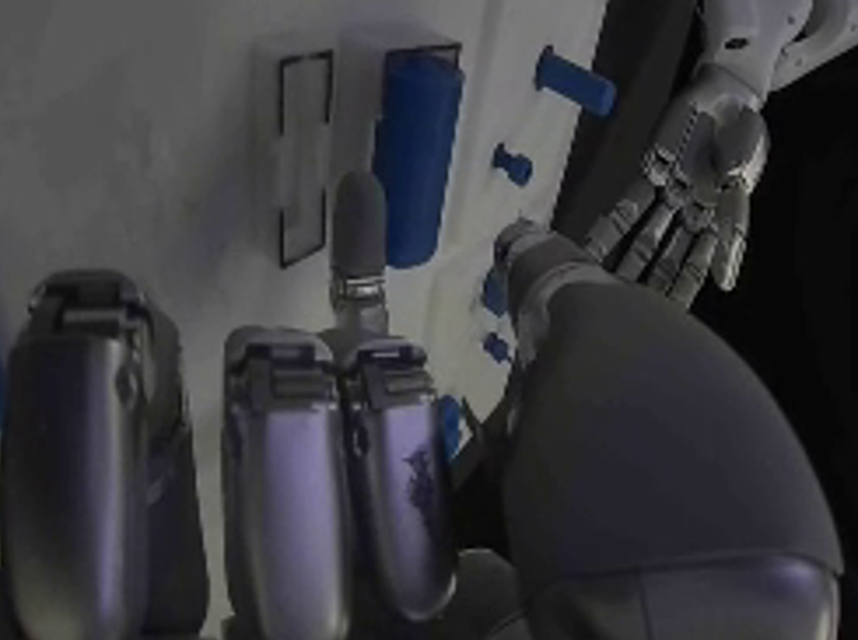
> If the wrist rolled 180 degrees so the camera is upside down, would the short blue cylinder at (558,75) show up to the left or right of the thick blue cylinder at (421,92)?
left
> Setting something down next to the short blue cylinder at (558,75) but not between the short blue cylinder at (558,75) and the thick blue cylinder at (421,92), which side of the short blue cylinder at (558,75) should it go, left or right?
right
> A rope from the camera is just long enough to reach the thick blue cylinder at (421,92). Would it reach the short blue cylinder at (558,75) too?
no
